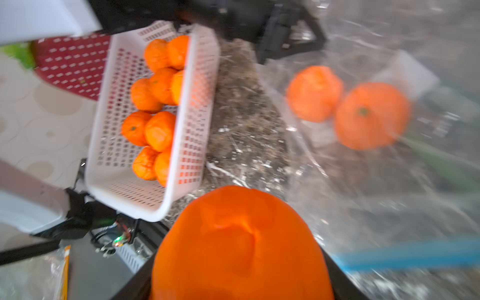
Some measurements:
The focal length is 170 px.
need width of the orange seen at (x=315, y=88)
Report lengths in centimeters. Number only.
Answer: 6.4
How far is the blue strip seen at (x=410, y=252) to the orange seen at (x=315, y=88)? Report lengths in centimeters. Number only.
Answer: 19.9
which one closer to camera, the blue strip or the white basket seen at (x=140, y=198)?
Answer: blue strip
How far is the orange seen at (x=315, y=88) from me, looking through this camera? Report lengths in centimeters. Number only.
Answer: 20.5
